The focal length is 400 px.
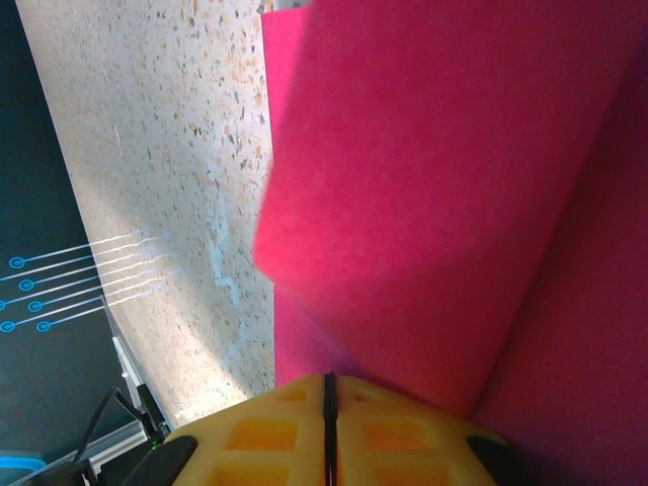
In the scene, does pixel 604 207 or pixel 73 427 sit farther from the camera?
pixel 73 427

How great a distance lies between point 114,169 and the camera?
25.1 centimetres

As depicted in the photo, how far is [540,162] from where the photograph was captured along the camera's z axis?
47mm

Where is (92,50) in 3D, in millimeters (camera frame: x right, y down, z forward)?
(-123, -104, 208)

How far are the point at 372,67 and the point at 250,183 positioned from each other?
5.5 cm

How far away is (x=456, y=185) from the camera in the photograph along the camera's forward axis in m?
0.056

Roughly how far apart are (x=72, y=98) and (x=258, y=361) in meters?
0.285

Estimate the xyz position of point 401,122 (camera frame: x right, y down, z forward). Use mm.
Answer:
(12, -19, 60)

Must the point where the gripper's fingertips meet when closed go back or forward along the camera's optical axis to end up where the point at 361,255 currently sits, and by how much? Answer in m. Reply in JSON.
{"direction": "back", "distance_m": 0.018}

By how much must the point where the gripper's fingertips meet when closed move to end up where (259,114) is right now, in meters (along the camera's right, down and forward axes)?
(-0.017, -0.066, 0.000)

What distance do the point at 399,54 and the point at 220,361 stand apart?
0.161 m

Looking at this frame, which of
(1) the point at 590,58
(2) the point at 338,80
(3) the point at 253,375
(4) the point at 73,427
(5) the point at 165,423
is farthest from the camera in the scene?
(4) the point at 73,427

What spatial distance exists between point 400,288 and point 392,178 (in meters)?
0.019

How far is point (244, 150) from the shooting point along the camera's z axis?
0.341 ft

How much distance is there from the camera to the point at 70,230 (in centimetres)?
56.9

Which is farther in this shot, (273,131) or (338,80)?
(273,131)

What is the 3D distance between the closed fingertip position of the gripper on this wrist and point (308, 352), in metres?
0.016

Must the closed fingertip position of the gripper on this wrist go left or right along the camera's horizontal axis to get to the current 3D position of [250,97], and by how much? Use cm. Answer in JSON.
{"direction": "left", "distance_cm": 1.9}

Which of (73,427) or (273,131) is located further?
(73,427)

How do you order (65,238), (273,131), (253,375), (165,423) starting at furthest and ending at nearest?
1. (65,238)
2. (165,423)
3. (253,375)
4. (273,131)

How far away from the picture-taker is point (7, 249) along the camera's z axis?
0.534 metres

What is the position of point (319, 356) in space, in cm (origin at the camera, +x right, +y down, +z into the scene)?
(-0.2, 2.8, 10.2)

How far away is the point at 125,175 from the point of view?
0.231 meters

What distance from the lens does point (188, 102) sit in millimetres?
125

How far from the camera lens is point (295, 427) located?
67mm

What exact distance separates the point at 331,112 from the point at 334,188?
14 millimetres

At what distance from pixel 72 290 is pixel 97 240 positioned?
8.29 inches
